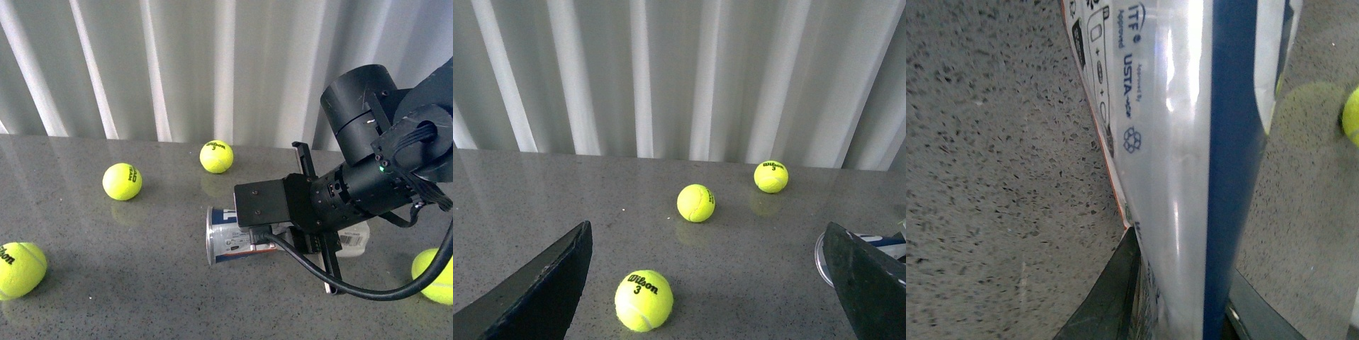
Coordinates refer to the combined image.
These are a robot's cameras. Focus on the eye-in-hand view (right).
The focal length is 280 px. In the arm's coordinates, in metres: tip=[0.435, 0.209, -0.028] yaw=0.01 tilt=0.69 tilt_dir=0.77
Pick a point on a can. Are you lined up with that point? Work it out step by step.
Can: at (1189, 178)
Spot straight below the gripper: (1094, 210)
Gap right in the image ~ -0.020 m, after correcting for the viewing angle (in raw pixels, the point is right of the landing spot)
Gap up in the image ~ 0.024 m
Image right, in the arm's axes = (cos(yaw), sin(yaw)) = (cos(0.01), sin(0.01)) = (1.000, 0.010)
Image up, in the arm's axes = (-sin(yaw), cos(yaw)) = (-0.010, 1.000)
Move = gap right * image right + gap up * image up = -0.020 * (1.000, 0.010) + 0.024 * (-0.010, 1.000) = (-0.020, 0.024) m
Target = tip + move = (0.435, 0.209) + (-0.020, 0.024) = (0.415, 0.233) m
Distance to move = sqrt((-0.020)**2 + 0.024**2) = 0.031 m
Lined up (within 0.02 m)? 0.031 >= 0.02, so no
